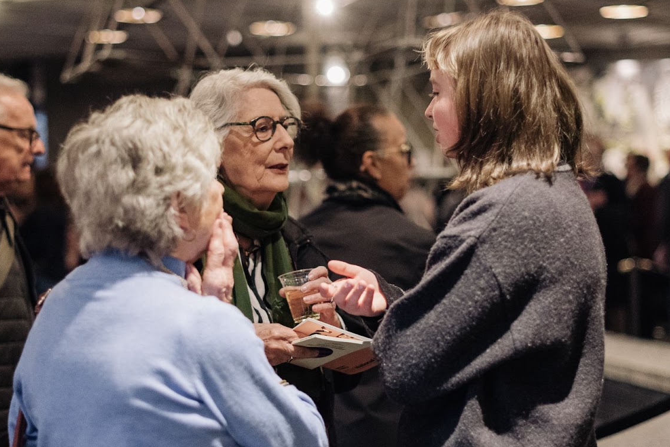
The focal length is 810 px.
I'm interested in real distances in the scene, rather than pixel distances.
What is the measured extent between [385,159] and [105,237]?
1.71 meters

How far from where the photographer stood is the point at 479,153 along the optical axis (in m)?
1.60

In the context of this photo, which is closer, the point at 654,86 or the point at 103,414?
the point at 103,414

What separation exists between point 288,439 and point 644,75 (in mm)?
9705

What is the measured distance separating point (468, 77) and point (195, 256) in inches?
24.6

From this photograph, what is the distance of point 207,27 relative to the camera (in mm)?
9680

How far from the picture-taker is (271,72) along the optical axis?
2192mm

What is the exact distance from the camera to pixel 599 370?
5.13 feet

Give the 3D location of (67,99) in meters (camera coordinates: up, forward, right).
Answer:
(1.95, 12.81, -4.22)

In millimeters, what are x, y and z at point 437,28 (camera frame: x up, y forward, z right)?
(478, 2017, 250)

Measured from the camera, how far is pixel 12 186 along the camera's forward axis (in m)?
2.45

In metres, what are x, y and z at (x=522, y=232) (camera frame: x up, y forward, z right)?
(-0.02, 1.45, 0.33)

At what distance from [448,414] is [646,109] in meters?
9.55

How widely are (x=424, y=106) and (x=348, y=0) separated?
412cm

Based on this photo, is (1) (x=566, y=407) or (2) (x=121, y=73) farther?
(2) (x=121, y=73)

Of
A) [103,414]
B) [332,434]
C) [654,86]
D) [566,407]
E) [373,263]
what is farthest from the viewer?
[654,86]

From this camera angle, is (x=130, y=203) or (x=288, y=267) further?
(x=288, y=267)

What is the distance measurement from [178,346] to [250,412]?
0.52 feet

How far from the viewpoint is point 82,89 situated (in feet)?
42.4

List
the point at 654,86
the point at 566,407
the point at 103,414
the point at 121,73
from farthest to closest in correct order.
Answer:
the point at 654,86
the point at 121,73
the point at 566,407
the point at 103,414

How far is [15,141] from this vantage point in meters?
2.42

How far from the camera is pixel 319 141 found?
2.96 m

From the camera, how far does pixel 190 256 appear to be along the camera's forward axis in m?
1.42
